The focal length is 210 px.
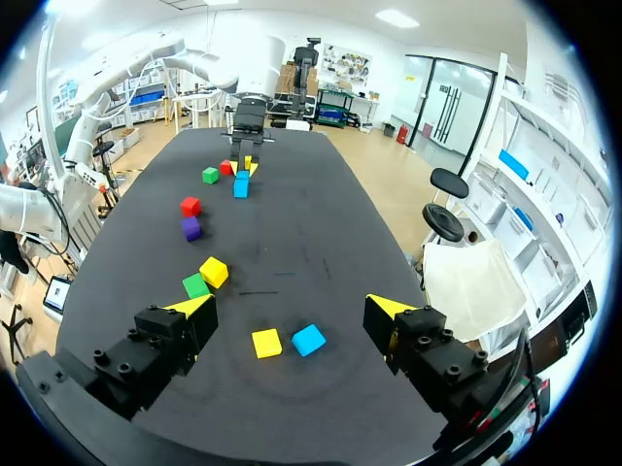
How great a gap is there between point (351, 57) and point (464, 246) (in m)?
4.400

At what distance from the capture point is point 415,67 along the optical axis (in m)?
3.060

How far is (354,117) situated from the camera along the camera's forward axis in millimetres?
3993

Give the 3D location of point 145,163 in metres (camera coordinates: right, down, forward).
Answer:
(-1.901, -0.777, 1.953)

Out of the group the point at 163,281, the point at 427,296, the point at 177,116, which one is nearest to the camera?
the point at 163,281

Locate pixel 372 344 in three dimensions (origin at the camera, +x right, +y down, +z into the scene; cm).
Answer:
(10.9, 17.3, 25.0)

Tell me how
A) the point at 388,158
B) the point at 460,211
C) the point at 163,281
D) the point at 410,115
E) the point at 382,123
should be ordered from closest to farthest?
1. the point at 163,281
2. the point at 460,211
3. the point at 388,158
4. the point at 410,115
5. the point at 382,123

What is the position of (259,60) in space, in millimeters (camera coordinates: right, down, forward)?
(-91, -386, 358)

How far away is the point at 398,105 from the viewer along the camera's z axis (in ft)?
12.990

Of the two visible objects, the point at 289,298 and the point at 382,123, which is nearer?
the point at 289,298

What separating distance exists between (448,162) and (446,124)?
79.2 centimetres

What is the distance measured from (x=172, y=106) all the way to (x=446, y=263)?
473.0cm

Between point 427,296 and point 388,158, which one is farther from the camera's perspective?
point 388,158

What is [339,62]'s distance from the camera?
331.2cm

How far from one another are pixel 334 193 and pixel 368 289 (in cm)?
27.9

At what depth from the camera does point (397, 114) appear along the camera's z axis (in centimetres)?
410.6

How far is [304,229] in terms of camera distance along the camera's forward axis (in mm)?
409

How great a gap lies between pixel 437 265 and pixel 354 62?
4544mm

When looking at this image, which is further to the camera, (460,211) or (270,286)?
(460,211)

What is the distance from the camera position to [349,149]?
296.1 cm

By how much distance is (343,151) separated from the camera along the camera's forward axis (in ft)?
9.379

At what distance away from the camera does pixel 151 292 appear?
0.822ft

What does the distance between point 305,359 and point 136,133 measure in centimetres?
377.2
